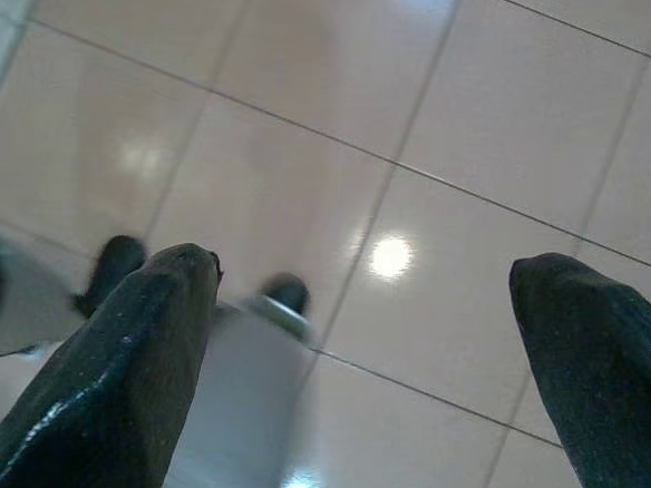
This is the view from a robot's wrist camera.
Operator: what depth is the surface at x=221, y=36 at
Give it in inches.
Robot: 26.2 inches
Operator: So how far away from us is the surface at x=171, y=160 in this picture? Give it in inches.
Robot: 25.6 inches
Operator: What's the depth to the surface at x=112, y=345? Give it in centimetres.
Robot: 6.1 centimetres
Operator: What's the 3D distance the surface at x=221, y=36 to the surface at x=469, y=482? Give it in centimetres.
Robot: 74.7 centimetres
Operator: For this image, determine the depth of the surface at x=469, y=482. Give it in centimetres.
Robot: 65.1 centimetres
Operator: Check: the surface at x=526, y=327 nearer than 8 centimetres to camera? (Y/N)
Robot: N
